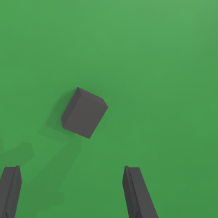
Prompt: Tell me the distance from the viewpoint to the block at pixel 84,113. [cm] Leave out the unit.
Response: 20

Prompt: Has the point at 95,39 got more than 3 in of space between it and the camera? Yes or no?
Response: yes

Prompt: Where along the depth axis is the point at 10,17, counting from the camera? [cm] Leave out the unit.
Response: 18

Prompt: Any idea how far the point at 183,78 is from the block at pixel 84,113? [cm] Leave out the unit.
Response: 9

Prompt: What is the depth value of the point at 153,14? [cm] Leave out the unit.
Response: 20

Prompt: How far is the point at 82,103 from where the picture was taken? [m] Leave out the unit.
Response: 0.20

